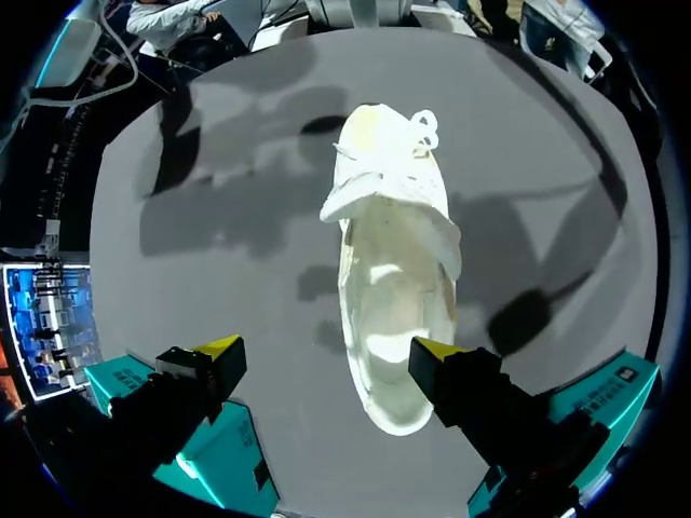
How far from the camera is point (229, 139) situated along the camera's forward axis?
0.891 ft

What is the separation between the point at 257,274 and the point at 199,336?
0.147m

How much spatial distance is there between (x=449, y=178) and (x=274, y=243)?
0.212 m

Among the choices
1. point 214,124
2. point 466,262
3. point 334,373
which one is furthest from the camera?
point 214,124

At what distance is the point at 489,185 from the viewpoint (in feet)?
0.696

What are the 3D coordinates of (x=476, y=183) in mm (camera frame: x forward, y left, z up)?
(215, -157, 84)

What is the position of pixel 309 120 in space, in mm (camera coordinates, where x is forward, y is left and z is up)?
(250, 37, 175)

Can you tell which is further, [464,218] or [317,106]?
[317,106]

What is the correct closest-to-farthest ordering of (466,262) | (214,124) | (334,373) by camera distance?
1. (466,262)
2. (334,373)
3. (214,124)

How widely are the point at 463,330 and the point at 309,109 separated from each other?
327mm

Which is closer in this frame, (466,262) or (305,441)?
(466,262)

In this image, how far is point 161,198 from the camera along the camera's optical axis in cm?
29.8

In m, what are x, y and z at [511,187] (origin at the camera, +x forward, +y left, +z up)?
(0.206, -0.207, 0.085)

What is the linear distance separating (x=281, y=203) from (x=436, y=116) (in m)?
0.220

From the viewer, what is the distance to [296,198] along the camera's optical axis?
25.2cm

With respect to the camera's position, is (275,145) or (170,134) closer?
(275,145)

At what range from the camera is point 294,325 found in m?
0.252

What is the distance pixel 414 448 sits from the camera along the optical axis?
0.221 meters

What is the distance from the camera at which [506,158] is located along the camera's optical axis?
0.206 metres

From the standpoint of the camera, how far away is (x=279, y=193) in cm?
25.6

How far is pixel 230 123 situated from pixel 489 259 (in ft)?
1.286

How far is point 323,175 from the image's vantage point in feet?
0.809

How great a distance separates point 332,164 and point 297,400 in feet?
0.967
